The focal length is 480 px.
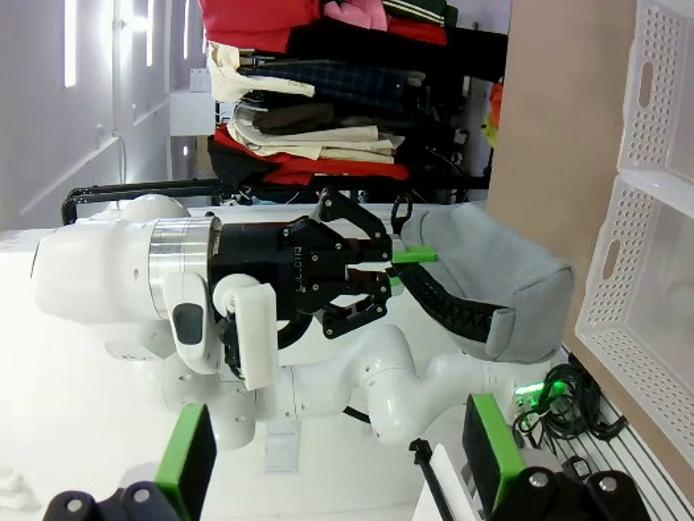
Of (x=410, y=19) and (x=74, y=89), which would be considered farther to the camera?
(x=74, y=89)

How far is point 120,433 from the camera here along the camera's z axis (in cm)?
212.0

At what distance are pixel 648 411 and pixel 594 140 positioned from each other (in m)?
0.38

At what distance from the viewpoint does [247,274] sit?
1.144 feet

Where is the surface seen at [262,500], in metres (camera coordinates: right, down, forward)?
(-0.500, 1.432, 2.595)

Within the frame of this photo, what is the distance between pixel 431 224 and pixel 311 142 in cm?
148.8

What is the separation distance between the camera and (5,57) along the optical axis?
5.799 feet

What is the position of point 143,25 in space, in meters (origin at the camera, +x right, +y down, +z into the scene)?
(-2.127, -2.492, 4.338)

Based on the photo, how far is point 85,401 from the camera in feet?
6.59

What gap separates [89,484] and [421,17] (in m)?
2.88

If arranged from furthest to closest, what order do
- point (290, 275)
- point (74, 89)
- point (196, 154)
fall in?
point (196, 154) → point (74, 89) → point (290, 275)

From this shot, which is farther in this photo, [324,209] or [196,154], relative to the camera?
[196,154]

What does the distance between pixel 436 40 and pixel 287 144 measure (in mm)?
703

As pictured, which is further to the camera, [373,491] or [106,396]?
[373,491]

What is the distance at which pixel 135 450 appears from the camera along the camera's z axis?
218.0cm

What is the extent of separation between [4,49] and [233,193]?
1402 millimetres

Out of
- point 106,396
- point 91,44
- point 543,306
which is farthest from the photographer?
point 91,44

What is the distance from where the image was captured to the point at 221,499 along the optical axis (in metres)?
2.55

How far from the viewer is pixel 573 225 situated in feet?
2.21

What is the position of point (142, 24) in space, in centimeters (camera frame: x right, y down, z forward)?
(-211.9, -248.1, 428.5)

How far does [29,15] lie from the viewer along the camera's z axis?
192.6cm

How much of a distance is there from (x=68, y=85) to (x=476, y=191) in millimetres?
2655

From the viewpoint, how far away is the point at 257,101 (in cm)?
180.3
